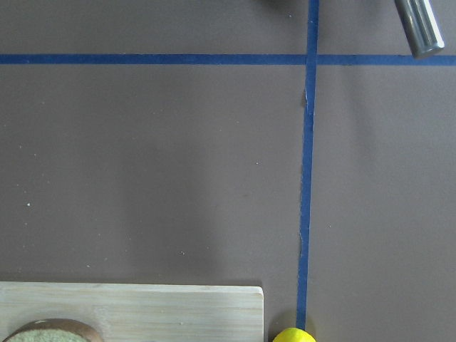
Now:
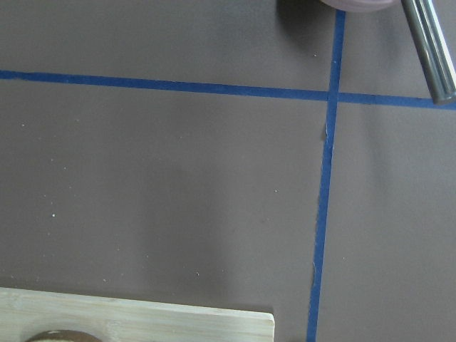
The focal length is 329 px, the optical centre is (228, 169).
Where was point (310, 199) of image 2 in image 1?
[293, 170]
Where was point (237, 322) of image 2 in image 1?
[226, 298]
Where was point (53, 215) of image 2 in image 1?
[28, 204]
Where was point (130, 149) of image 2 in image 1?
[102, 129]
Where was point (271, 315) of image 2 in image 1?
[260, 288]
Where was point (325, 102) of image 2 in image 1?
[304, 66]
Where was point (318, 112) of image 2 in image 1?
[296, 77]
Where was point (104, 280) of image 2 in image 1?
[88, 266]
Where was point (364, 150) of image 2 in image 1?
[346, 115]
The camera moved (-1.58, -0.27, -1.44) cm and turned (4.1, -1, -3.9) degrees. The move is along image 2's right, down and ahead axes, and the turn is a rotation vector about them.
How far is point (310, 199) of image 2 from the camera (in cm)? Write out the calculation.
Same point in image 1: (293, 170)
Lens distortion: small
Without the rotation = (293, 170) rotated by (-4.1, 1, 3.9) degrees = (298, 198)
Shift in x = 298 − 310 = -12 px
Pixels from centre = 298 − 228 = 70 px
Depth = (focal length × move right − pixels from centre × move ahead) / shift = (329 × (-1.58) − 70 × (-1.44)) / (-12) = (-519.82 − (-100.8)) / (-12) = -419.02 / (-12) = 34.9 cm
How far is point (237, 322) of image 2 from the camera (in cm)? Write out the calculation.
Same point in image 1: (226, 298)
Lens distortion: small
Without the rotation = (226, 298) rotated by (-4.1, 1, 3.9) degrees = (222, 326)
Shift in x = 222 − 237 = -15 px
Pixels from centre = 222 − 228 = -6 px
Depth = (focal length × move right − pixels from centre × move ahead) / shift = (329 × (-1.58) − (-6) × (-1.44)) / (-15) = (-519.82 − 8.64) / (-15) = -528.46 / (-15) = 35.2 cm
